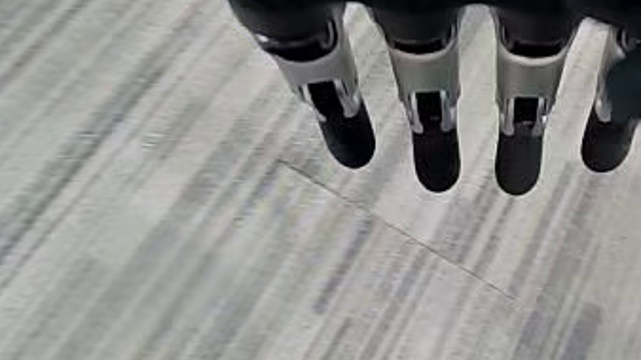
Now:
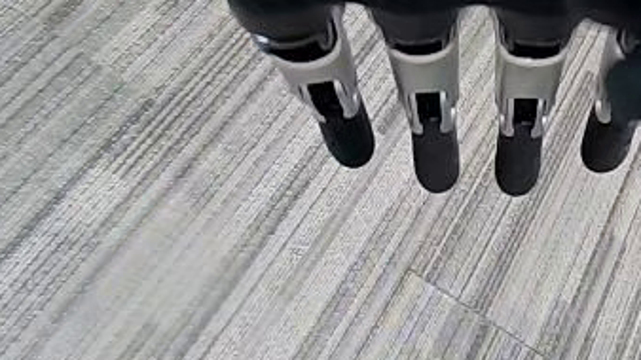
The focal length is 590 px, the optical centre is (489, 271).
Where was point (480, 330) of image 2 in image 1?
[364, 225]
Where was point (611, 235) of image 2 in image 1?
hidden
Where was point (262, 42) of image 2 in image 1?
on the gripper
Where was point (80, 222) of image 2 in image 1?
out of view
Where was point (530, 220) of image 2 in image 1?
hidden
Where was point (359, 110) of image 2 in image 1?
on the gripper
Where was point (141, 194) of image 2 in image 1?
out of view
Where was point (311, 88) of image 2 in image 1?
on the gripper
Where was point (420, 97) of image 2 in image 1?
on the gripper
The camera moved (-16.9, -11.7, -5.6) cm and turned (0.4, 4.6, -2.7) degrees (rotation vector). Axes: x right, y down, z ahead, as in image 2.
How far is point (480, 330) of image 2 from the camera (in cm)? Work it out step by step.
Same point in image 1: (364, 225)
Lens distortion: small
Without the rotation = (364, 225) rotated by (-0.4, -4.6, 2.7) degrees = (316, 221)
Disparity in x = 316 - 480 = -164 px
Pixels from centre = 316 - 489 = -173 px
Depth = (focal length × move right - pixels from centre × move ahead) / disparity = (590 × (-16.9) - (-173) × (-5.6)) / (-164) = (-9971 - 968.8) / (-164) = -10939.8 / (-164) = 66.7 cm
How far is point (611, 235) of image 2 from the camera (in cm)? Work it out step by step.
Same point in image 1: hidden, so can't triangulate
Depth by eye ≈ 77.7 cm
